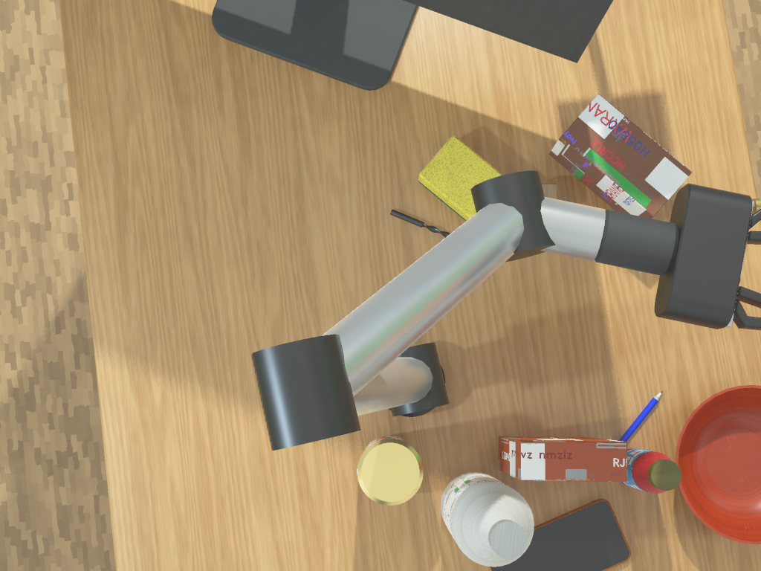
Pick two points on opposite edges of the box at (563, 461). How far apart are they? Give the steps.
Physical span ≈ 4.1 cm
Edge pixels: (563, 436), (563, 480)
Span in pixels = 480 - 436 = 44 px
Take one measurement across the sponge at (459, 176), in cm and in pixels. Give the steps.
Physical span ≈ 6.5 cm
Edge pixels: (441, 200), (478, 155)
Span in pixels = sqrt((478 - 441)^2 + (200 - 155)^2) = 58 px
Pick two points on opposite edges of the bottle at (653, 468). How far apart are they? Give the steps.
Physical span ≈ 4.0 cm
Edge pixels: (649, 492), (656, 452)
Span in pixels = sqrt((656 - 649)^2 + (492 - 452)^2) = 41 px
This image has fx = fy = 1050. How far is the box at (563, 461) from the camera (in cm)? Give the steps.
Distance = focal length * physical span / span in pixels = 1050 * 4.1 / 44 = 97.8 cm
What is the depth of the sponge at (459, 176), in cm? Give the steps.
Distance = focal length * physical span / span in pixels = 1050 * 6.5 / 58 = 117.7 cm
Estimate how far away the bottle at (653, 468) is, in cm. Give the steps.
Distance = focal length * physical span / span in pixels = 1050 * 4.0 / 41 = 102.4 cm
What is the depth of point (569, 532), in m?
1.152
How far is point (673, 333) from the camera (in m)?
1.186
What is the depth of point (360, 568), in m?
1.155
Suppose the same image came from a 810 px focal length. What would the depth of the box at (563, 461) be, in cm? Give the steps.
Distance = focal length * physical span / span in pixels = 810 * 4.1 / 44 = 75.5 cm
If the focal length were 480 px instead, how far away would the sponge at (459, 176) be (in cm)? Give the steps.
Distance = focal length * physical span / span in pixels = 480 * 6.5 / 58 = 53.8 cm
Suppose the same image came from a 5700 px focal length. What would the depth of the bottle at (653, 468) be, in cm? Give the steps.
Distance = focal length * physical span / span in pixels = 5700 * 4.0 / 41 = 556.1 cm
